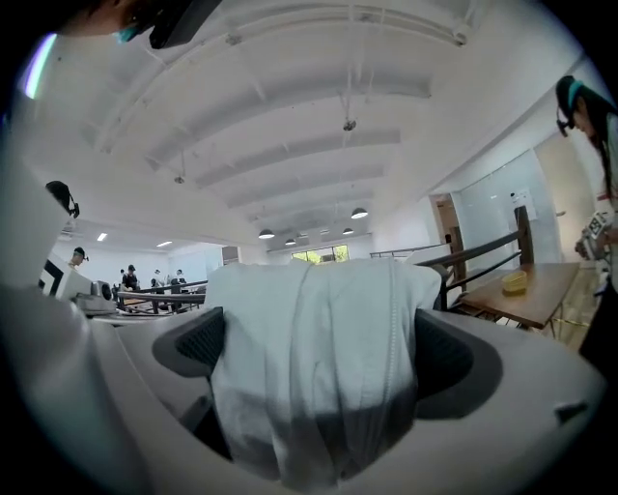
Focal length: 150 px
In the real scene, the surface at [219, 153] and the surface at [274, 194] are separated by 2284 millimetres, point to point.
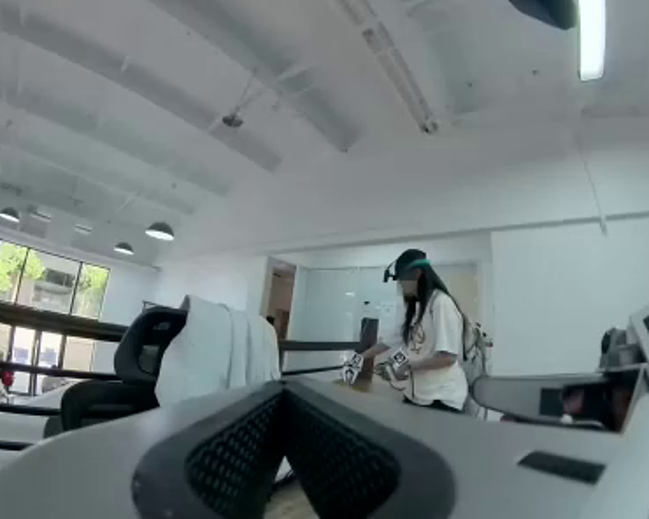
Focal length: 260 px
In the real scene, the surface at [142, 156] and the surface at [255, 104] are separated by 2375 millimetres, point to point.
